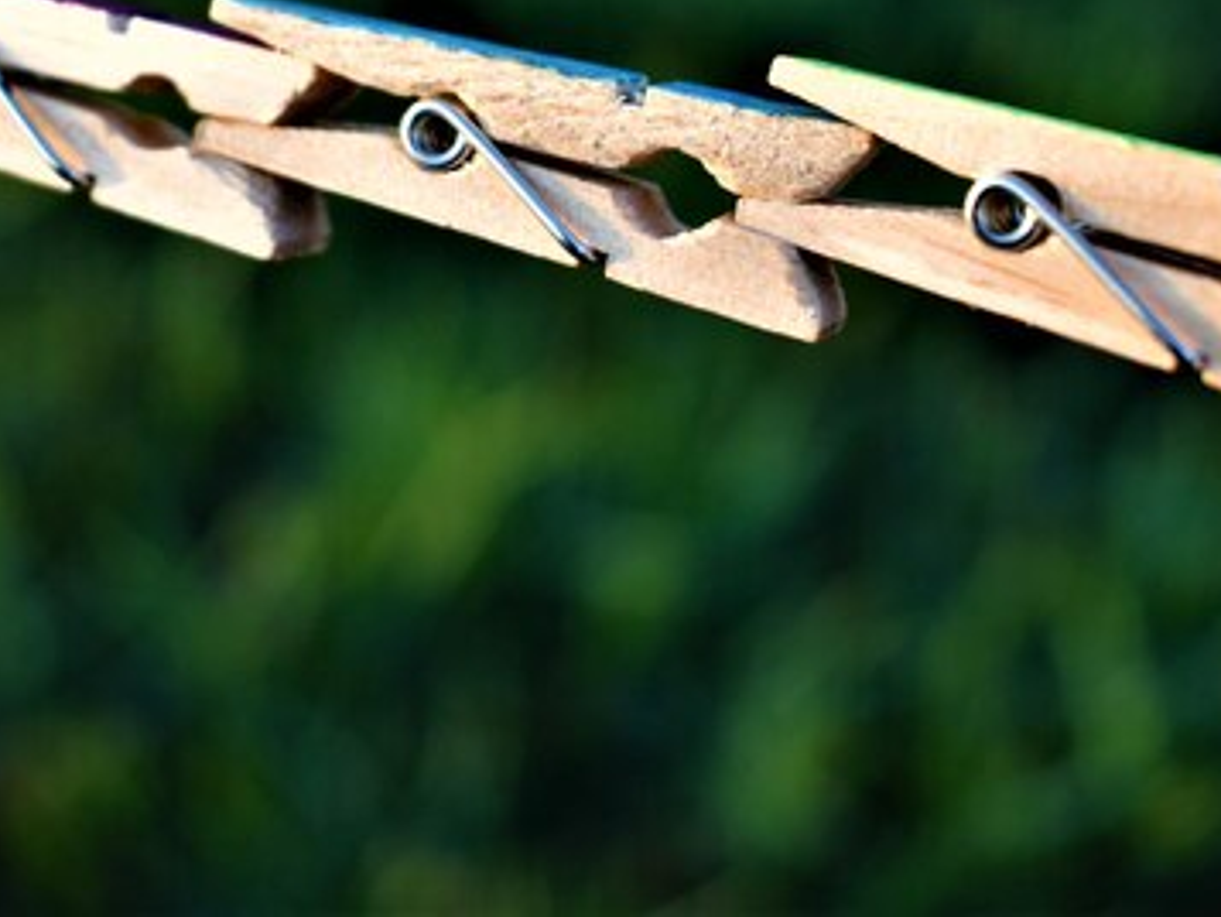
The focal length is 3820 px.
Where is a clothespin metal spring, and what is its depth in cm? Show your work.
Position in the image: (1038, 217)
Edges: (976, 183), (1205, 360)
Span in the image = √((1205 − 976)² + (360 − 183)²) = 289 px
True span ≈ 1.8 cm
Distance = focal length × true span / span in the image = 3820 × 1.8 / 289 = 23.8 cm
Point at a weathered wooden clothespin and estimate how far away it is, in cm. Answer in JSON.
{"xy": [1161, 251], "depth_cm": 24.1}
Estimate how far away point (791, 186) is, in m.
0.248
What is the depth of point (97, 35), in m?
0.269
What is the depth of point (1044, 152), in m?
0.239
